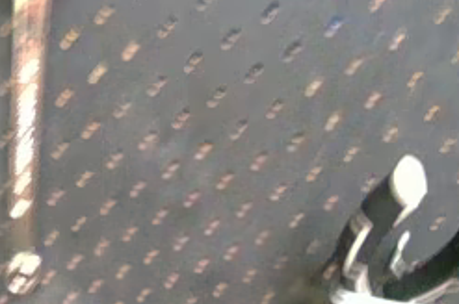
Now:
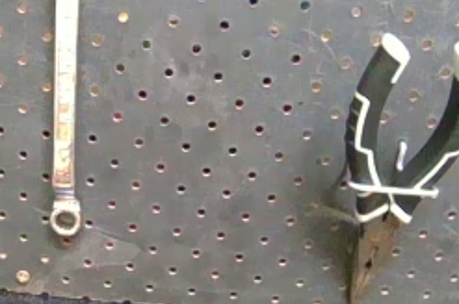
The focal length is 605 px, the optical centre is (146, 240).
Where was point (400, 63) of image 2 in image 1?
[410, 205]
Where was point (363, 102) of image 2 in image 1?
[364, 225]
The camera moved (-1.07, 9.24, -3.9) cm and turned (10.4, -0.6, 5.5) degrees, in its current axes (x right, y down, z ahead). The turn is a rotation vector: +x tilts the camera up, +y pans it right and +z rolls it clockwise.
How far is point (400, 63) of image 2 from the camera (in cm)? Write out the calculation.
Same point in image 1: (410, 205)
Lens distortion: small
Without the rotation = (410, 205) rotated by (-10.4, 0.6, -5.5) degrees = (419, 289)
Disparity in y = 289 - 63 = 226 px
Pixels from centre = 289 - 240 = 49 px
Depth = (focal length * move down - pixels from centre * move ahead) / disparity = (605 * 9.24 - 49 * (-3.9)) / 226 = (5590.2 - (-191.1)) / 226 = 5781.3 / 226 = 25.6 cm
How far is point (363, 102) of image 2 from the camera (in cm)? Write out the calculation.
Same point in image 1: (364, 225)
Lens distortion: small
Without the rotation = (364, 225) rotated by (-10.4, 0.6, -5.5) degrees = (376, 314)
Disparity in y = 314 - 102 = 212 px
Pixels from centre = 314 - 240 = 74 px
Depth = (focal length * move down - pixels from centre * move ahead) / disparity = (605 * 9.24 - 74 * (-3.9)) / 212 = (5590.2 - (-288.6)) / 212 = 5878.8 / 212 = 27.7 cm
